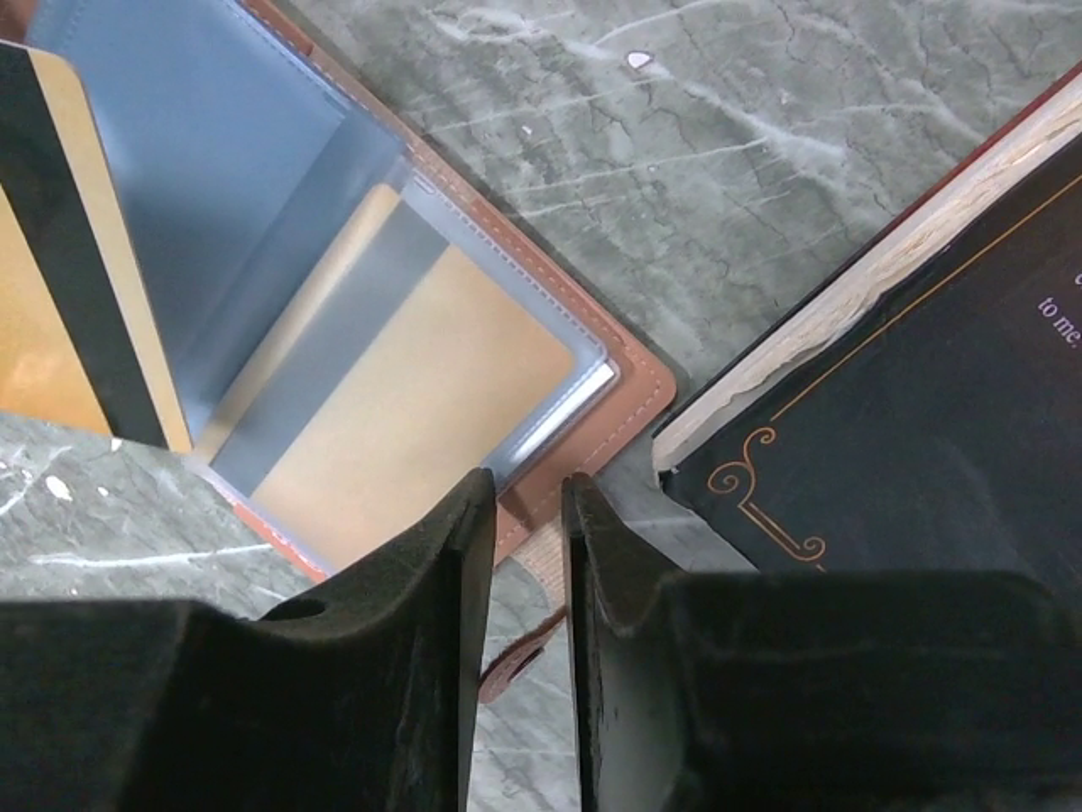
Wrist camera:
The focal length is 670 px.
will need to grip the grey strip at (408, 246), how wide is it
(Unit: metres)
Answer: 0.013 m
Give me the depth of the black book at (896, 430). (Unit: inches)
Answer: About 4.8 in from the camera.
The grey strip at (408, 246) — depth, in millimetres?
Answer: That's 138 mm.
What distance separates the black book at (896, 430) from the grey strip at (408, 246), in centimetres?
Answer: Close to 10.2 cm.
